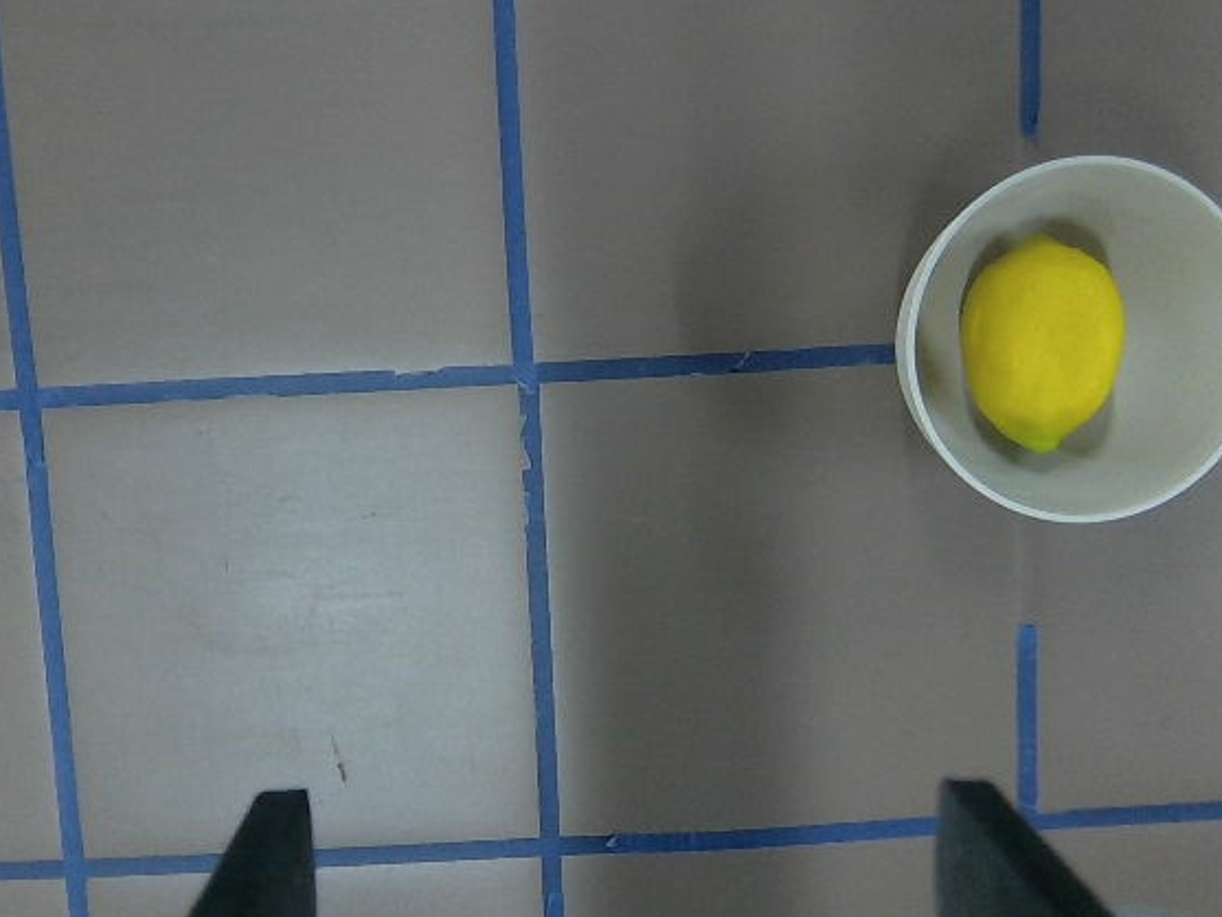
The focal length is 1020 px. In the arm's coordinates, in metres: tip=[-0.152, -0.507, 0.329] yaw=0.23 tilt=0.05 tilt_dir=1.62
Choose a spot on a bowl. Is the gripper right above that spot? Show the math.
Bowl: pixel (1163, 240)
Spot straight below the gripper: (564, 516)
Offset right in the image ≈ 0.260 m
Offset up in the image ≈ 0.121 m
Image right, in the arm's axes = (cos(yaw), sin(yaw)) = (cos(0.23), sin(0.23)) = (0.974, 0.228)
Image up, in the arm's axes = (-sin(yaw), cos(yaw)) = (-0.228, 0.974)
Move = offset right × image right + offset up × image up = 0.260 × (0.974, 0.228) + 0.121 × (-0.228, 0.974) = (0.226, 0.177) m
Goal = tip + move = (-0.152, -0.507) + (0.226, 0.177) = (0.074, -0.330) m
Length of the move = √(0.226² + 0.177²) = 0.287 m
Lined up (within 0.02 m)? 0.287 ≥ 0.02, so no
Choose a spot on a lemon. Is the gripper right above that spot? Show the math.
Lemon: pixel (1043, 310)
Spot straight below the gripper: (564, 516)
Offset right in the image ≈ 0.202 m
Offset up in the image ≈ 0.091 m
Image right, in the arm's axes = (cos(yaw), sin(yaw)) = (cos(0.23), sin(0.23)) = (0.974, 0.228)
Image up, in the arm's axes = (-sin(yaw), cos(yaw)) = (-0.228, 0.974)
Move = offset right × image right + offset up × image up = 0.202 × (0.974, 0.228) + 0.091 × (-0.228, 0.974) = (0.176, 0.135) m
Goal = tip + move = (-0.152, -0.507) + (0.176, 0.135) = (0.024, -0.372) m
Length of the move = √(0.176² + 0.135²) = 0.222 m
Lined up (within 0.02 m)? 0.222 ≥ 0.02, so no
